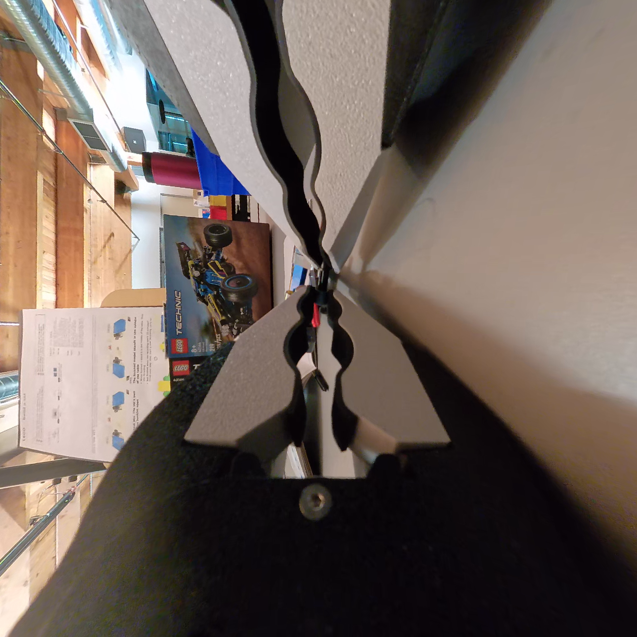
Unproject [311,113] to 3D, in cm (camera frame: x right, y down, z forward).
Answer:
(-0.2, -5.8, 7.6)

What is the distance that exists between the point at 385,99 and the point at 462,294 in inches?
2.25

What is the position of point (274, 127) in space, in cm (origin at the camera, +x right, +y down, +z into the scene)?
(-1.5, -6.6, 9.3)

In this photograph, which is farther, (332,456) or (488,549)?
(332,456)

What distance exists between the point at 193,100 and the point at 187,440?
3.93 inches

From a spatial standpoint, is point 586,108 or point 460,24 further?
point 460,24

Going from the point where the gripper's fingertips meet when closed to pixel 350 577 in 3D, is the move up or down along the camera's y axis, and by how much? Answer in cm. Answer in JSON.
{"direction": "down", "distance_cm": 5.4}

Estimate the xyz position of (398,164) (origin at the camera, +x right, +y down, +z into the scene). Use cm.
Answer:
(3.3, -6.3, 10.9)

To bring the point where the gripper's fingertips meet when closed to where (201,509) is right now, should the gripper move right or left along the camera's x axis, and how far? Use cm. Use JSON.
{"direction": "left", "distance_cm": 2.1}

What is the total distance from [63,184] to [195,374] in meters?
6.710

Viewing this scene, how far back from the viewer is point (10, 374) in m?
2.572

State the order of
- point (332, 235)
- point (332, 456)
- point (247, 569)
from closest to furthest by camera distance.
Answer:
point (247, 569) → point (332, 235) → point (332, 456)

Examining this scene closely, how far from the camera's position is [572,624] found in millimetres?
38

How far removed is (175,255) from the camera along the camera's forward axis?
35.8 cm

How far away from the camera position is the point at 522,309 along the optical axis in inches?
2.57

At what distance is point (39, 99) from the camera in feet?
11.761

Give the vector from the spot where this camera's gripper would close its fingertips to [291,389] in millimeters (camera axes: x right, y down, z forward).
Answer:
(-8, 35, -75)

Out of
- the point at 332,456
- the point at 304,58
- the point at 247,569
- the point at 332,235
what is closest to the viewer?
the point at 247,569

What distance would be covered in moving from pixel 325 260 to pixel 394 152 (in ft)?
0.173

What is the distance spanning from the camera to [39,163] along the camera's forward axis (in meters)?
3.602

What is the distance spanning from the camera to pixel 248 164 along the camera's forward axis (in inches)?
3.72

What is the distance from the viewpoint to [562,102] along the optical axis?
0.056m

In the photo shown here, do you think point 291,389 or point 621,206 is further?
point 291,389

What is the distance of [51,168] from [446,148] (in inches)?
263.77

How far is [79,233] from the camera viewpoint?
4.695m

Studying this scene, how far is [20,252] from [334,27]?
517.2 centimetres

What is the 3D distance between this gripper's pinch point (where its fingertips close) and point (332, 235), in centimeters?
5.0
